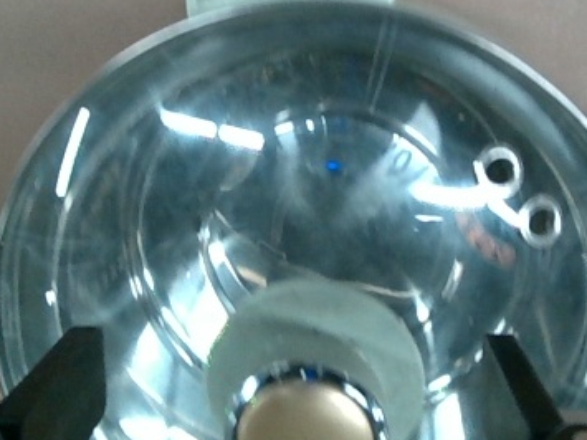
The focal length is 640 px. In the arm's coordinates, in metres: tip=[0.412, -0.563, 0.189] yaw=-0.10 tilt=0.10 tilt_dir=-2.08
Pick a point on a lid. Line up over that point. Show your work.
Lid: pixel (308, 192)
Where the gripper would land: (302, 318)
Gap right in the picture ≈ -0.007 m
Gap up in the picture ≈ 0.008 m
Picture right, in the arm's axes = (cos(yaw), sin(yaw)) = (cos(-0.10), sin(-0.10)) = (0.995, -0.100)
Picture up, in the arm's axes = (-sin(yaw), cos(yaw)) = (0.100, 0.995)
Move = gap right × picture right + gap up × picture up = -0.007 × (0.995, -0.100) + 0.008 × (0.100, 0.995) = (-0.006, 0.009) m
New position = tip + move = (0.412, -0.563) + (-0.006, 0.009) = (0.406, -0.554) m
Distance to move = √((-0.006)² + 0.009²) = 0.011 m
Lined up before moving (within 0.02 m)? 0.011 < 0.02, so yes
